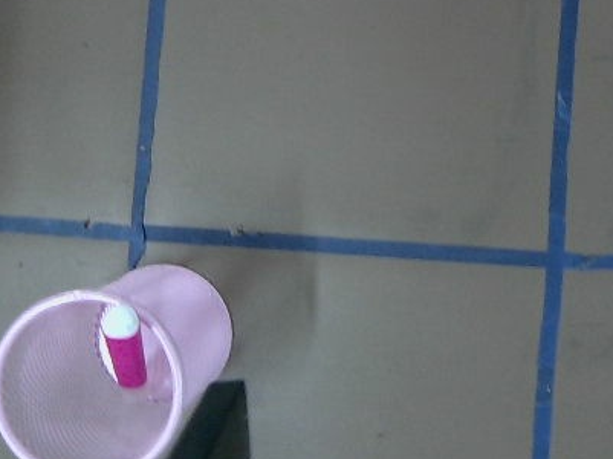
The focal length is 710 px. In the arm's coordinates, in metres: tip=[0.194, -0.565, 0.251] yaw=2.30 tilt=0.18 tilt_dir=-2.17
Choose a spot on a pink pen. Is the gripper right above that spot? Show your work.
Pink pen: at (120, 320)
Where the gripper would land: (449, 271)
Offset right in the image ≈ -0.143 m
Offset up in the image ≈ -0.007 m
Image right, in the arm's axes = (cos(yaw), sin(yaw)) = (cos(2.30), sin(2.30)) = (-0.666, 0.746)
Image up, in the arm's axes = (-sin(yaw), cos(yaw)) = (-0.746, -0.666)
Move = offset right × image right + offset up × image up = -0.143 × (-0.666, 0.746) + (-0.007) × (-0.746, -0.666) = (0.100, -0.102) m
Goal = tip + move = (0.194, -0.565) + (0.100, -0.102) = (0.294, -0.667) m
Length of the move = √(0.100² + (-0.102)²) = 0.143 m
Lined up (within 0.02 m)? 0.143 ≥ 0.02, so no
